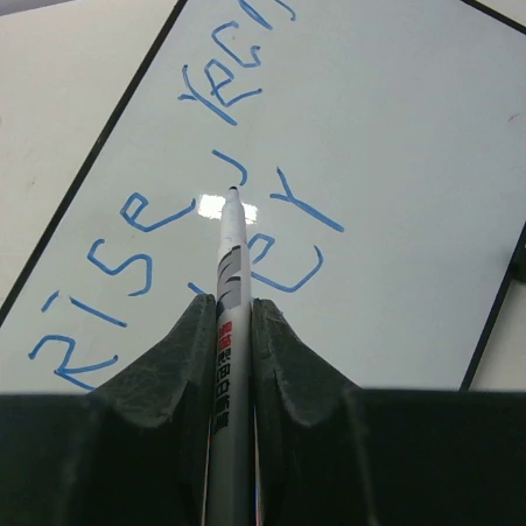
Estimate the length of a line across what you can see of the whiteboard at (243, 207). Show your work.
True size ≈ 29.6 cm
Endpoints: (103, 132), (486, 336)
Apparent size = √((486 − 103)² + (336 − 132)²) = 434 px
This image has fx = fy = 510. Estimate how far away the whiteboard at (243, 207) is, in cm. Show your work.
Distance from the camera = focal length × true size ÷ apparent size = 510 × 29.6 ÷ 434 = 34.8 cm
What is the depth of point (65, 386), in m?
0.314
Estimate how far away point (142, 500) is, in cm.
5.1
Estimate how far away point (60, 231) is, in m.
0.328
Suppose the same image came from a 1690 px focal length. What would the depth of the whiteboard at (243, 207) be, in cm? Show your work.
Distance from the camera = focal length × true size ÷ apparent size = 1690 × 29.6 ÷ 434 = 115.3 cm
